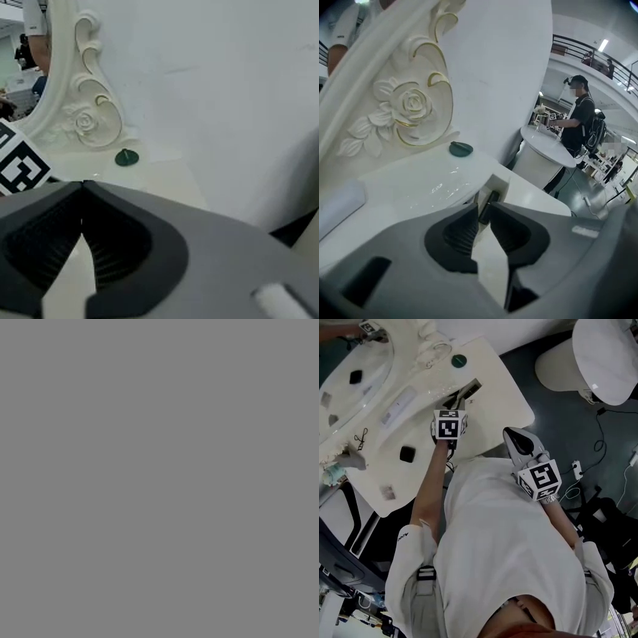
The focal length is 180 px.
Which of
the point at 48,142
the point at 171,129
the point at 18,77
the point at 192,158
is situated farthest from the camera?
the point at 18,77

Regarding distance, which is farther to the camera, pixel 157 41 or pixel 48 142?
pixel 48 142

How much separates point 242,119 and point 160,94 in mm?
264

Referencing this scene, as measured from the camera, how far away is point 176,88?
44.0 cm

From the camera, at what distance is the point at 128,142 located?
45.4 centimetres

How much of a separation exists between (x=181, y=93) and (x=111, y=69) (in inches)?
7.31

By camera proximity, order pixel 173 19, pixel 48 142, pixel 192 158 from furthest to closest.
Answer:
1. pixel 192 158
2. pixel 48 142
3. pixel 173 19

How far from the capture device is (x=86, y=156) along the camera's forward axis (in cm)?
44.5

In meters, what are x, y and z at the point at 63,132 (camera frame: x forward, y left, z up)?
(0.407, 0.231, 0.057)

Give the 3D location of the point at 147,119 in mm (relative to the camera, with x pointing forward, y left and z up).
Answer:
(472, 26, 98)

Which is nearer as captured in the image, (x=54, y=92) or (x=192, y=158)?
(x=54, y=92)

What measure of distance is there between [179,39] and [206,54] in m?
0.080

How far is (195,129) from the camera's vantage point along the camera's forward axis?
522mm

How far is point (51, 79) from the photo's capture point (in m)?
0.316

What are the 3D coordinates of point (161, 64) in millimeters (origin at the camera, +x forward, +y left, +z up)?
(388, -16, 208)

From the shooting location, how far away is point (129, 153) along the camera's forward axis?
0.436 metres

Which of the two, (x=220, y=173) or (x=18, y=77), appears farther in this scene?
(x=18, y=77)

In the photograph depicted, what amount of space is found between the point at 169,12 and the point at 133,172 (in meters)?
0.350

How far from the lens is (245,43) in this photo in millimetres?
414

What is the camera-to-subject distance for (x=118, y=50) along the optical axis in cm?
33.6

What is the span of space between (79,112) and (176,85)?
0.245 metres

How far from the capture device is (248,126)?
0.565 m

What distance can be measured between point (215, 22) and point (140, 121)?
0.299 m
